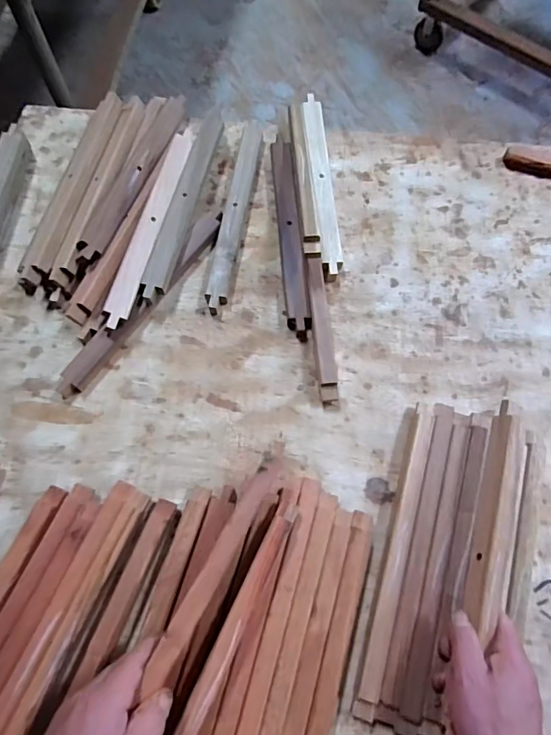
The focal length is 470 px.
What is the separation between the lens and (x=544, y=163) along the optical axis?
674 mm

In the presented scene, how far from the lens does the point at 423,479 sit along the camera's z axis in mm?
515

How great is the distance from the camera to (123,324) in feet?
1.909

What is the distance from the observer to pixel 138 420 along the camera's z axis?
563 mm

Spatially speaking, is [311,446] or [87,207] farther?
[87,207]

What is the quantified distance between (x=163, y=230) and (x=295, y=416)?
29.6cm

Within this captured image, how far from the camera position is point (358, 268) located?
636mm

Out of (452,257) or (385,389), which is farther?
(452,257)

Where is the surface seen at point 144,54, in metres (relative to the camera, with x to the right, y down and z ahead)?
(-0.521, -1.246, 1.844)

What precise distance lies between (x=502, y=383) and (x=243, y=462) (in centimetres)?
32.7

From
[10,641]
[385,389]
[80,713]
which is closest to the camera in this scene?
[80,713]

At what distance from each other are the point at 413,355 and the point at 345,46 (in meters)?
1.770

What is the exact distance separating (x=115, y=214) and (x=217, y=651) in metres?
0.518

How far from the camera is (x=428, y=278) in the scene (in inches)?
24.88

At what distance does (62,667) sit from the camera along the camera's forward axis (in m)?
0.458

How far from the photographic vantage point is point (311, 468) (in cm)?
54.5

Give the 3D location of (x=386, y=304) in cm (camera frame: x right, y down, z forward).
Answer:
(14.4, -8.2, 61.7)

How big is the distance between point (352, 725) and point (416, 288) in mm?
488

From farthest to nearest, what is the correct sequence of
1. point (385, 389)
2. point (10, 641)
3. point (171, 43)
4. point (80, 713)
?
point (171, 43)
point (385, 389)
point (10, 641)
point (80, 713)

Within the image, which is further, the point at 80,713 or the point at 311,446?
the point at 311,446

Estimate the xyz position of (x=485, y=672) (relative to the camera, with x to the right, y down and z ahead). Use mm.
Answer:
(169, 245, 391)

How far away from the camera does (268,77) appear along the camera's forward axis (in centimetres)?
179.5

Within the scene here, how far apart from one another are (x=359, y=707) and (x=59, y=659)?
28.8cm
